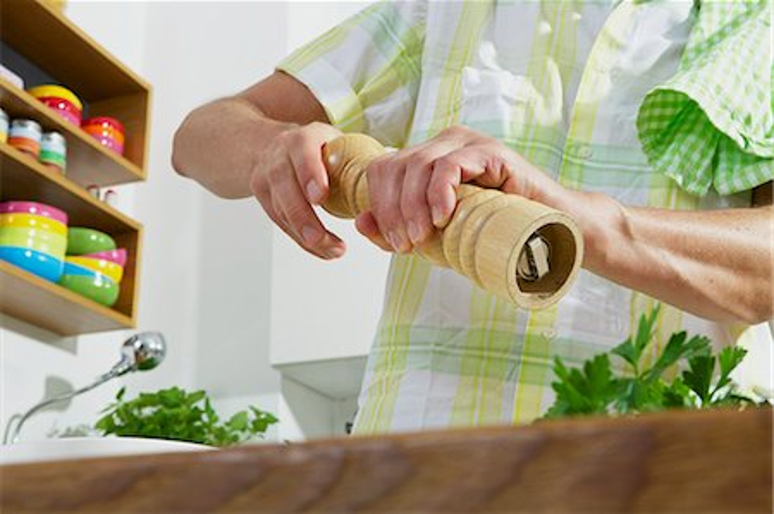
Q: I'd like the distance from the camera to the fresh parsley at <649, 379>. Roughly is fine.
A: 126 centimeters
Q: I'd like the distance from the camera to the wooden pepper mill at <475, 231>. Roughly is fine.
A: 152 centimeters
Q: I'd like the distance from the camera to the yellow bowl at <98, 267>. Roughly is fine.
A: 326 centimeters
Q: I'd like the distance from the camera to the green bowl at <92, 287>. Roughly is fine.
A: 322 centimeters
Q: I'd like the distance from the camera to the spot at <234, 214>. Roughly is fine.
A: 377 centimeters
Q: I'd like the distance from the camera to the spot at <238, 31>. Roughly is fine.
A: 390 centimeters
